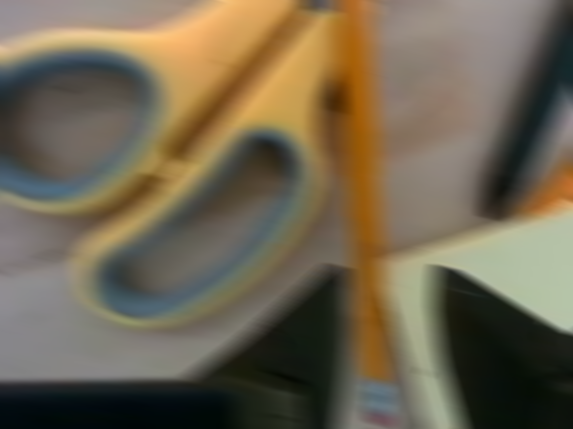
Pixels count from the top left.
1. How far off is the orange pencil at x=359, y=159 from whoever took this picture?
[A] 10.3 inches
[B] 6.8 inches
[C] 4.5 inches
C
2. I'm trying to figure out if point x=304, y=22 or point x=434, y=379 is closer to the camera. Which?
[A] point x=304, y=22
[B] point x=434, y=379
A
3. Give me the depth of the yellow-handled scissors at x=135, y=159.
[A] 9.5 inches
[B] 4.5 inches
B
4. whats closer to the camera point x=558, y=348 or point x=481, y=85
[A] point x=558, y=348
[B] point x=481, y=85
A
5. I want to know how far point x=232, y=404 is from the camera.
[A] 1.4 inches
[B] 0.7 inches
A
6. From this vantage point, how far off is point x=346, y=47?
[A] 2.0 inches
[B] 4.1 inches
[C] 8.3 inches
B
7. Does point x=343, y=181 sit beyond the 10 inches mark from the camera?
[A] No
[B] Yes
A
